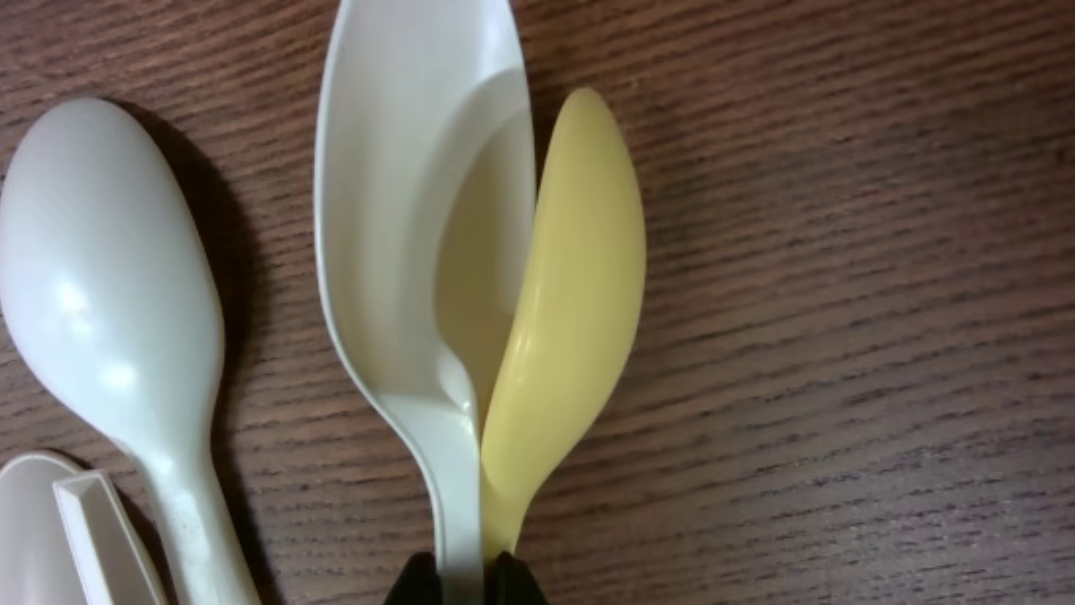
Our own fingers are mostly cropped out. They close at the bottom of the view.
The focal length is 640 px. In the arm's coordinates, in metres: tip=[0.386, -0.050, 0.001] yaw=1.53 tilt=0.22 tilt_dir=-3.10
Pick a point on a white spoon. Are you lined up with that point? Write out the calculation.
White spoon: at (103, 268)
Where the gripper would land: (467, 535)
Gap right in the image ≈ -0.052 m
Gap up in the image ≈ 0.047 m
Image right, in the arm's axes = (cos(yaw), sin(yaw)) = (cos(1.53), sin(1.53)) = (0.041, 0.999)
Image up, in the arm's axes = (-sin(yaw), cos(yaw)) = (-0.999, 0.041)
Move = gap right × image right + gap up × image up = -0.052 × (0.041, 0.999) + 0.047 × (-0.999, 0.041) = (-0.049, -0.050) m
Goal = tip + move = (0.386, -0.050) + (-0.049, -0.050) = (0.337, -0.100) m
Length of the move = √((-0.049)² + (-0.050)²) = 0.070 m
Lined up (within 0.02 m)? 0.070 ≥ 0.02, so no
